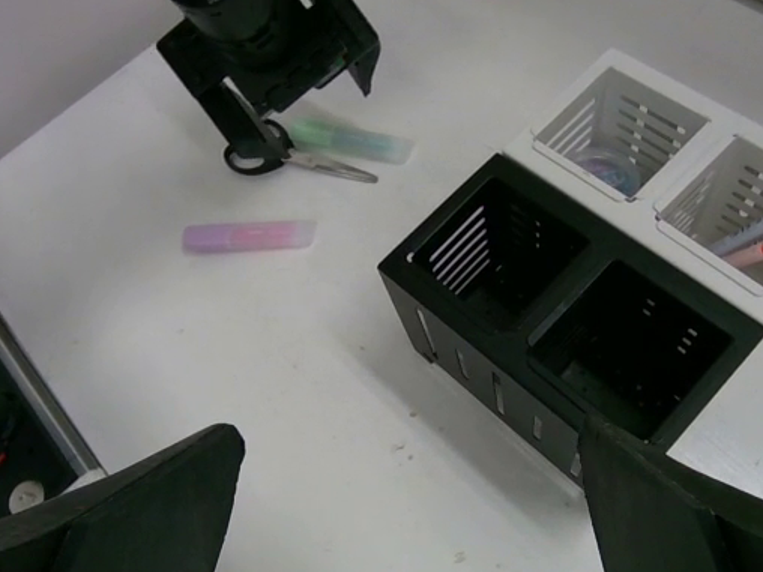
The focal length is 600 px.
Q1. Would a move to the left bring the gripper in line with the pink marker at x=292, y=233? True or false?
A1. true

Q2. What depth would a depth sensor at the camera report for the pink marker at x=292, y=233? Measure in centimetres.
A2. 52 cm

